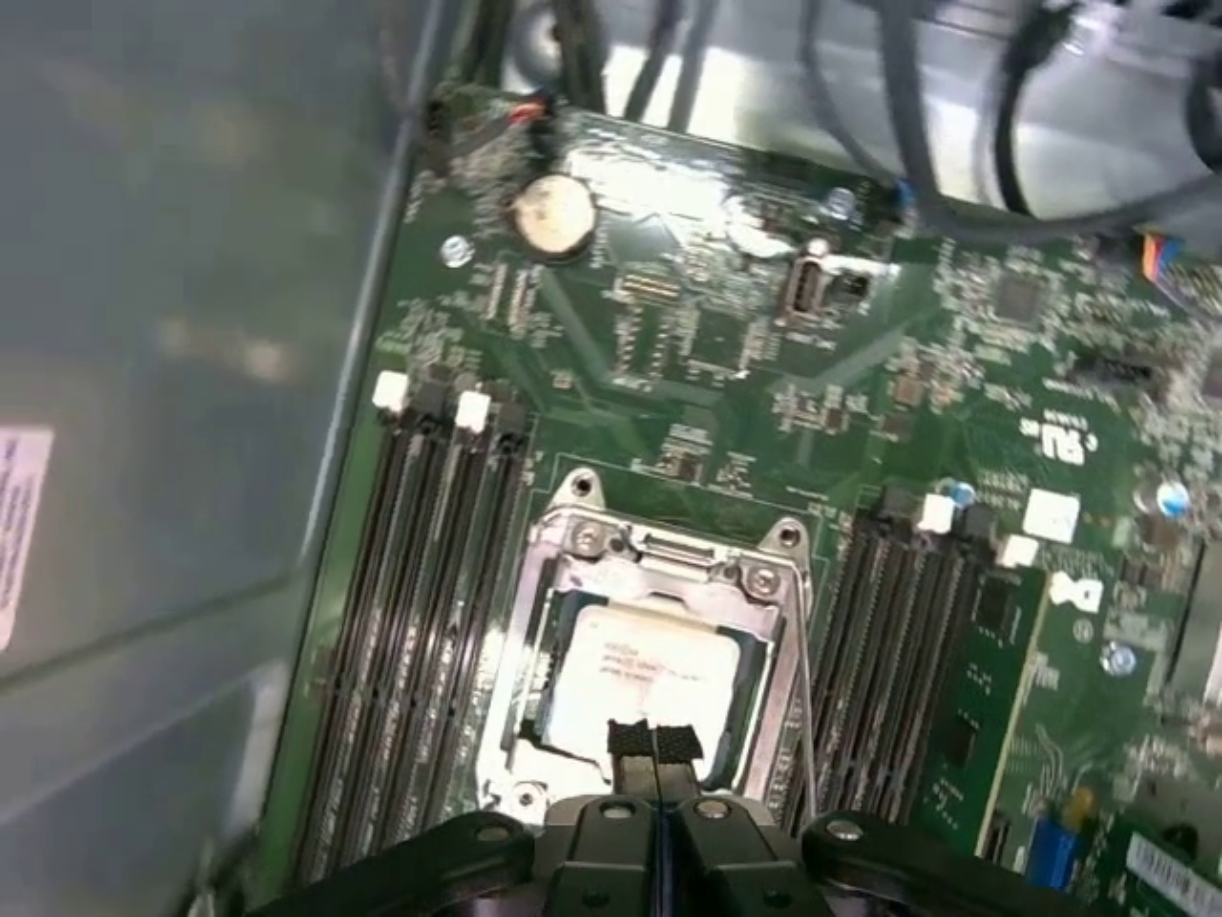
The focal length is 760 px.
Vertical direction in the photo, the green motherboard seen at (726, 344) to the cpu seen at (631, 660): down.
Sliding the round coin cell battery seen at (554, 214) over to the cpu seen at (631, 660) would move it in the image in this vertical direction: down.
